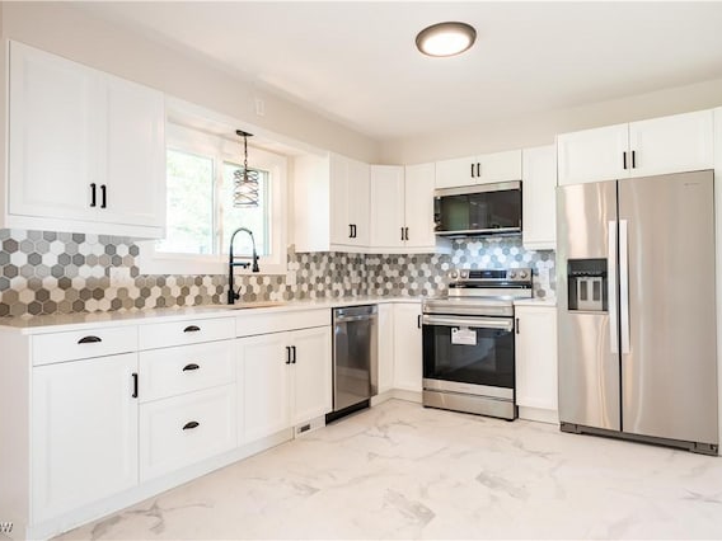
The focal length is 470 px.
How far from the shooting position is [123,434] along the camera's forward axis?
220 centimetres

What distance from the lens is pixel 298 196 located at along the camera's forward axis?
4.13 metres

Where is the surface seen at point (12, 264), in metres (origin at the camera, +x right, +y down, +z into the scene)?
(-1.74, -0.03, 2.31)

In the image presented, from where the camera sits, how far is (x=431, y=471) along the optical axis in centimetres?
268

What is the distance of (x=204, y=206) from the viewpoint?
3.36 metres

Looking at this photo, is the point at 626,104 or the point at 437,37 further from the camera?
the point at 626,104

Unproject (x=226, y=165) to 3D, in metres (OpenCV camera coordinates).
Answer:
(-1.00, -0.78, 3.52)

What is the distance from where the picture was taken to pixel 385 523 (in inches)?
83.1

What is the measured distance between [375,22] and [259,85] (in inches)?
44.3

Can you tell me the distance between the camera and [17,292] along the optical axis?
232cm

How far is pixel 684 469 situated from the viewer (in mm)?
2762

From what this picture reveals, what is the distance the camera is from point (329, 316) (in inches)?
140

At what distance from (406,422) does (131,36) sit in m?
3.13

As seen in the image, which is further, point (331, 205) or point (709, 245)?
point (331, 205)

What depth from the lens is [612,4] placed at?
8.08 ft

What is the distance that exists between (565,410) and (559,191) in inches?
62.0

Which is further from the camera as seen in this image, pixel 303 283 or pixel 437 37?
pixel 303 283

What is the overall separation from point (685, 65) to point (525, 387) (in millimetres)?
2478

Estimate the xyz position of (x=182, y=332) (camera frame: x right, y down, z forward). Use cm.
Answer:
(-94, 33, 247)

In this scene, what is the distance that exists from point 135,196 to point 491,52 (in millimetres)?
2273

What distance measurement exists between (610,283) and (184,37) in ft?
10.2

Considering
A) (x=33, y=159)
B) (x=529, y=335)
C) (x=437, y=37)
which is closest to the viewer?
(x=33, y=159)

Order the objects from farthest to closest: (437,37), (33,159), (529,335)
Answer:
1. (529,335)
2. (437,37)
3. (33,159)
